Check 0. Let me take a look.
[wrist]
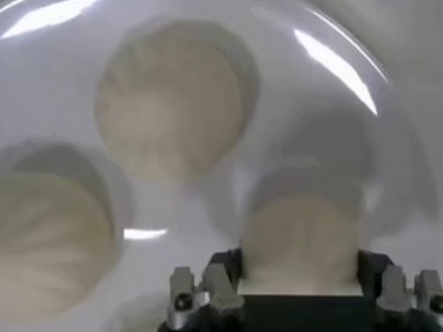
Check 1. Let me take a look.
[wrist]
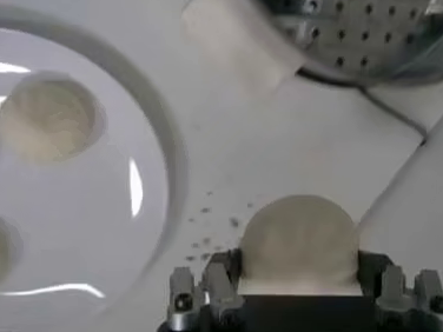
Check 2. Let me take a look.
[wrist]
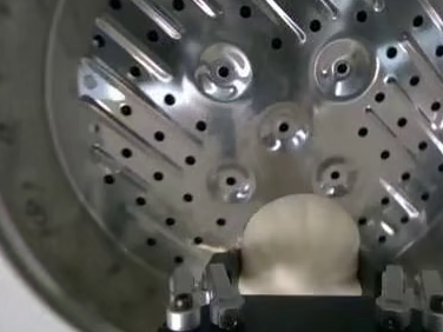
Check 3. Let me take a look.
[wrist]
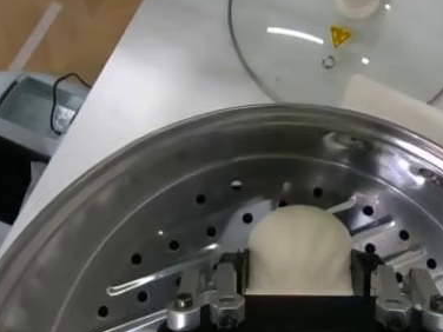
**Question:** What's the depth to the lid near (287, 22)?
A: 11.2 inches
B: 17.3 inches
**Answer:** B

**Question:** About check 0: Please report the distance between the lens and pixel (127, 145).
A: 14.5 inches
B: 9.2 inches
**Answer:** B

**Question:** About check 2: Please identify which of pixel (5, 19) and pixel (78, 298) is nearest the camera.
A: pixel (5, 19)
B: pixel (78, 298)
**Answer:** A

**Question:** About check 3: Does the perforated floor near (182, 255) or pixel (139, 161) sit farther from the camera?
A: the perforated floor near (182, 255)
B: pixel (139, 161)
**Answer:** A

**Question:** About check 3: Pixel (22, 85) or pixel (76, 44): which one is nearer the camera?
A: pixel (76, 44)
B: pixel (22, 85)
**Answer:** B

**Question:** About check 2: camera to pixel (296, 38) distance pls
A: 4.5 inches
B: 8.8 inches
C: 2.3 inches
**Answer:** B

